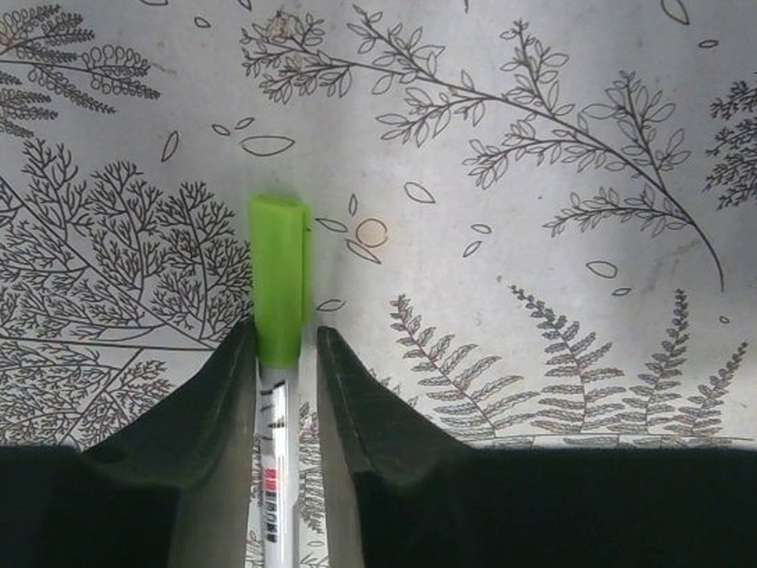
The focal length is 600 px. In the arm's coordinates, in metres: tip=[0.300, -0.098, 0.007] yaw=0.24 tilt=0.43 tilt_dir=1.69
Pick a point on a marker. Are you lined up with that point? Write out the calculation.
Marker: at (279, 283)
Spot straight below the gripper: (289, 336)
Error right in the picture ≈ -0.002 m
Error up in the picture ≈ 0.017 m
Picture right, in the arm's axes = (cos(yaw), sin(yaw)) = (cos(0.24), sin(0.24)) = (0.971, 0.238)
Picture up, in the arm's axes = (-sin(yaw), cos(yaw)) = (-0.238, 0.971)
Move = error right * picture right + error up * picture up = -0.002 * (0.971, 0.238) + 0.017 * (-0.238, 0.971) = (-0.006, 0.016) m
Goal = tip + move = (0.300, -0.098) + (-0.006, 0.016) = (0.294, -0.082) m
Length of the move = sqrt((-0.006)^2 + 0.016^2) = 0.017 m
Lined up (within 0.02 m)? 0.017 < 0.02, so yes
